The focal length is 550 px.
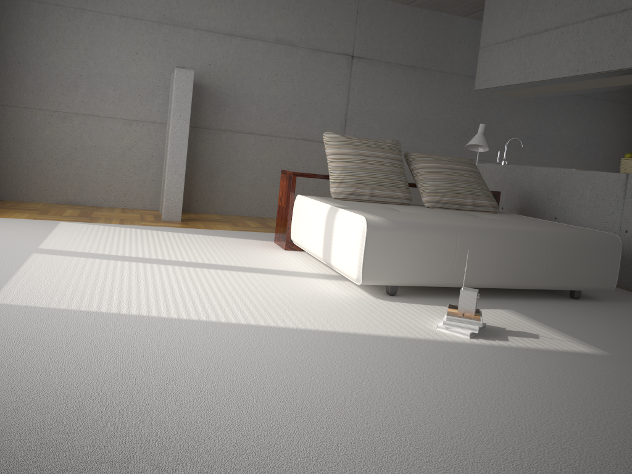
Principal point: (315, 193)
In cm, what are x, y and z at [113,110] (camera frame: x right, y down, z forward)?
(-246, -101, 661)

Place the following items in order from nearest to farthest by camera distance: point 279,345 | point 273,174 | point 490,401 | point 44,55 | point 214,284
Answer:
1. point 490,401
2. point 279,345
3. point 214,284
4. point 44,55
5. point 273,174

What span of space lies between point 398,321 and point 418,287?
0.97m

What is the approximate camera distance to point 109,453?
4.87 feet

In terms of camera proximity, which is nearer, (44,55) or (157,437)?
(157,437)

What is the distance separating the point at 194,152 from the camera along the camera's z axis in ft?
22.8

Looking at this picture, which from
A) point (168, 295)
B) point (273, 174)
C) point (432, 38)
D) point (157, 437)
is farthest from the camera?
point (432, 38)

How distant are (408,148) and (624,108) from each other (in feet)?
13.4

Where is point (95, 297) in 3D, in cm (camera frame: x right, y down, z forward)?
(-117, 55, 290)

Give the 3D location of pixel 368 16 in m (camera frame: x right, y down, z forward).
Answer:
(0.72, -2.45, 7.54)

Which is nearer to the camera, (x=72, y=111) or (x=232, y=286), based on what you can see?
(x=232, y=286)

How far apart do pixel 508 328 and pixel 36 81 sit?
18.9ft

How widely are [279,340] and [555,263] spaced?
2.37 metres

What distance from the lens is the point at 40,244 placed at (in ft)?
13.5

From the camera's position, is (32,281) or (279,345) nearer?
(279,345)

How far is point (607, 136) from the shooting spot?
9.07 meters

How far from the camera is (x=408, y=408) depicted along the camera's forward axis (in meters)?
1.96

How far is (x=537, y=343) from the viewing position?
9.55 feet

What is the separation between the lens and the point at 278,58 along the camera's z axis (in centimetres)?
719

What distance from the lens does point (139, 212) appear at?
6490mm

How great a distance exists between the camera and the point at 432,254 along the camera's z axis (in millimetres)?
3603

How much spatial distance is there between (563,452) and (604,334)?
172 cm

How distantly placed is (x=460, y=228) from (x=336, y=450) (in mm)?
2313
